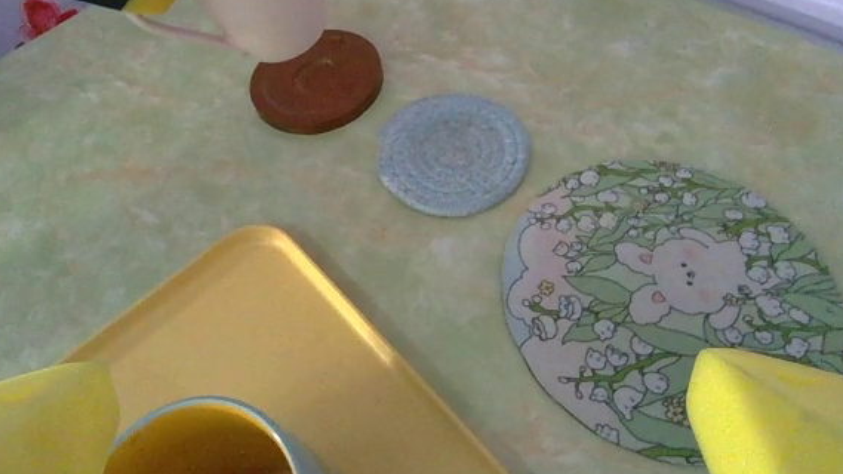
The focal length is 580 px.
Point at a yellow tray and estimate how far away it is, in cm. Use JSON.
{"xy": [254, 326], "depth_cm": 34.6}
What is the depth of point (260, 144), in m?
0.442
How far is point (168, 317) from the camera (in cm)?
35.7
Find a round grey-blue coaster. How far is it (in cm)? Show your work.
Pixel: (454, 150)
Edge pixels: (380, 154), (529, 154)
Span in the image = 529 - 380 = 149 px
Physical span ≈ 10.3 cm
Depth = focal length · physical span / span in the image = 580 · 10.3 / 149 = 40.1 cm
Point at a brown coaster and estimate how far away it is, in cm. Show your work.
Pixel: (319, 91)
Edge pixels: (259, 116), (378, 56)
Span in the image = √((378 - 259)² + (116 - 56)²) = 133 px
Physical span ≈ 10.6 cm
Depth = focal length · physical span / span in the image = 580 · 10.6 / 133 = 46.2 cm
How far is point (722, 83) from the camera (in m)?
0.411
